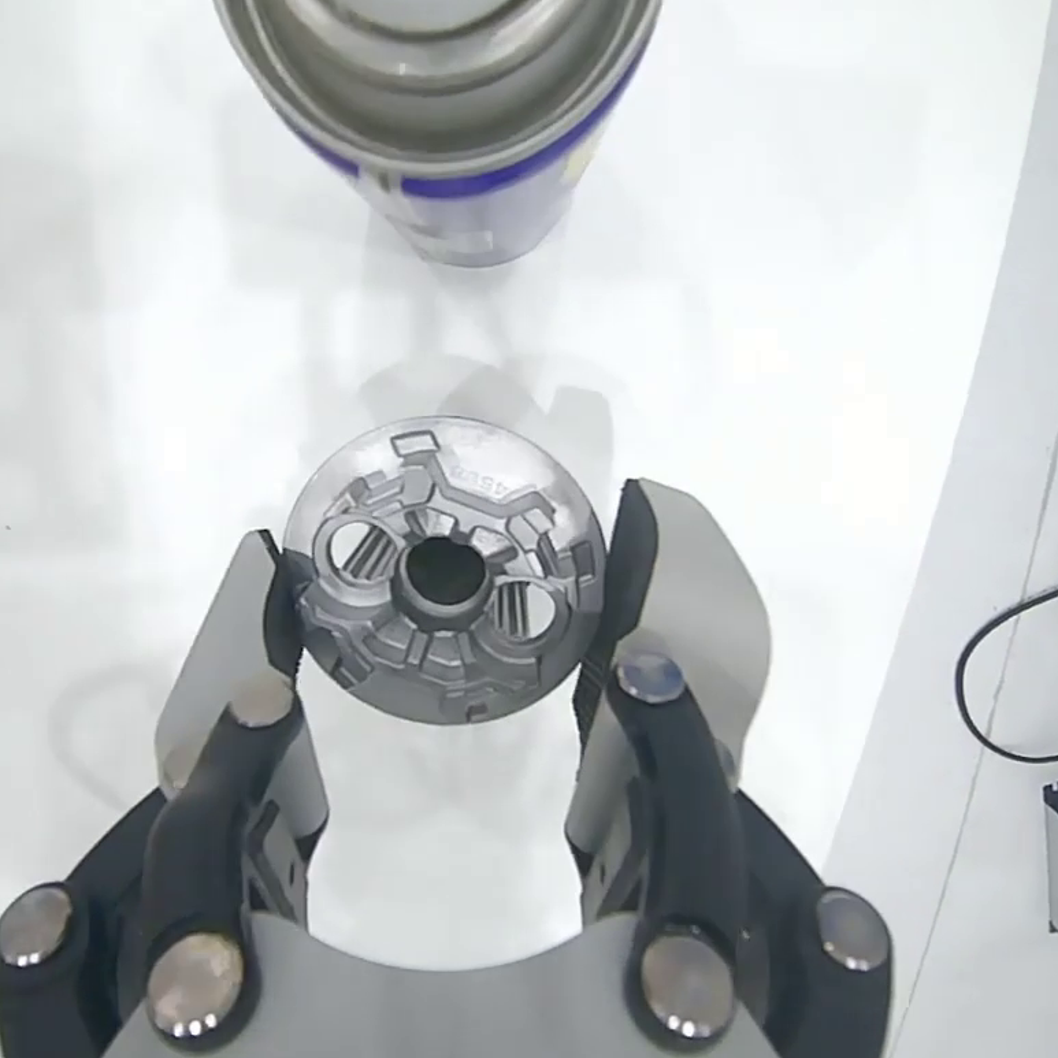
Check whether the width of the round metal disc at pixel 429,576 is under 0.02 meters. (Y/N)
N
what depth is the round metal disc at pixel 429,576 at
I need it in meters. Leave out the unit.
0.114
